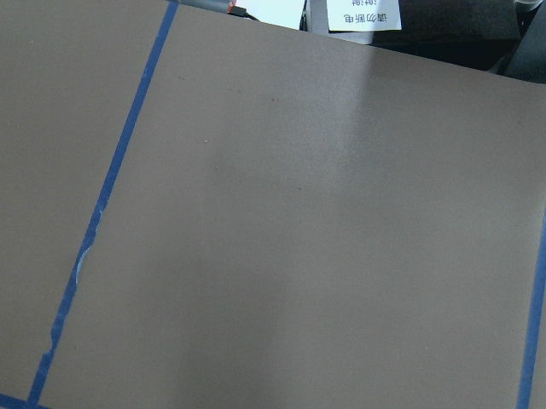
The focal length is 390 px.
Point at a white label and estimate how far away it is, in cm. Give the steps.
Location: (347, 14)
Edges: (328, 15), (399, 15)
Size in pixels = 399 − 328 = 71 px
True size ≈ 7.8 cm
Depth = focal length × true size ÷ size in pixels = 390 × 7.8 ÷ 71 = 42.8 cm
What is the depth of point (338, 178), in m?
0.372
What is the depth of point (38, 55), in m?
0.398
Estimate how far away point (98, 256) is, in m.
0.360
